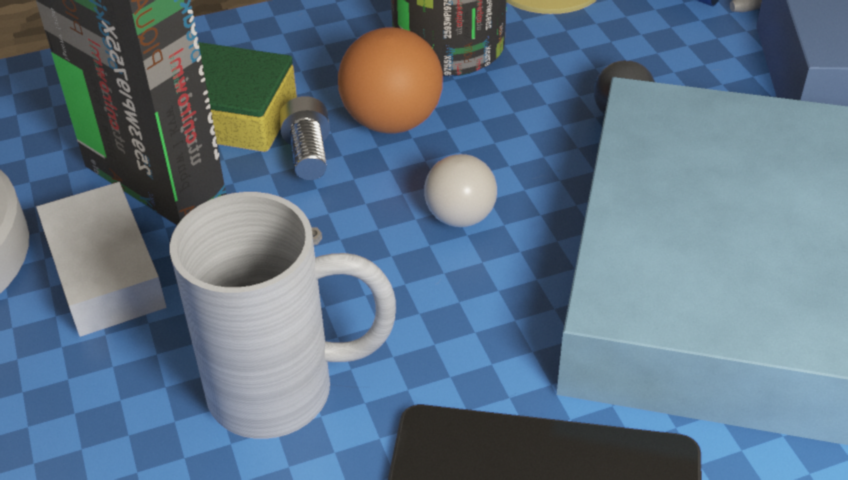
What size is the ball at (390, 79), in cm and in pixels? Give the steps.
Real size ≈ 6.5 cm
Edge pixels: (353, 117), (427, 43)
Apparent size = √((427 - 353)² + (117 - 43)²) = 105 px
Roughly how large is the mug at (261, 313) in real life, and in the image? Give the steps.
Real size ≈ 9.7 cm
Edge pixels: (189, 331), (389, 282)
Apparent size = √((389 - 189)² + (331 - 282)²) = 206 px
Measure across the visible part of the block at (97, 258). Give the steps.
Real size ≈ 4.8 cm
Edge pixels: (58, 271), (143, 243)
Apparent size = √((143 - 58)² + (271 - 243)²) = 89 px
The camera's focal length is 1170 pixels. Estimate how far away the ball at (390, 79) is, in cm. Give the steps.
Distance from the camera = focal length · real size / apparent size = 1170 · 6.5 / 105 = 72.4 cm
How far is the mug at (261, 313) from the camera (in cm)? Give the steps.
Distance from the camera = focal length · real size / apparent size = 1170 · 9.7 / 206 = 55.1 cm
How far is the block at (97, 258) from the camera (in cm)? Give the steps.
Distance from the camera = focal length · real size / apparent size = 1170 · 4.8 / 89 = 63.1 cm
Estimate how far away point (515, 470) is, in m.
0.566
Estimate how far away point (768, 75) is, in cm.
79.4
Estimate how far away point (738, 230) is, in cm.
61.8
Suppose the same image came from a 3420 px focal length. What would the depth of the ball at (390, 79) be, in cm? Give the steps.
Distance from the camera = focal length · real size / apparent size = 3420 · 6.5 / 105 = 211.7 cm
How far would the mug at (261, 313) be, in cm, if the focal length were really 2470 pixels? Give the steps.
Distance from the camera = focal length · real size / apparent size = 2470 · 9.7 / 206 = 116.3 cm
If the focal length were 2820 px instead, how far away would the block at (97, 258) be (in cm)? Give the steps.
Distance from the camera = focal length · real size / apparent size = 2820 · 4.8 / 89 = 152.1 cm
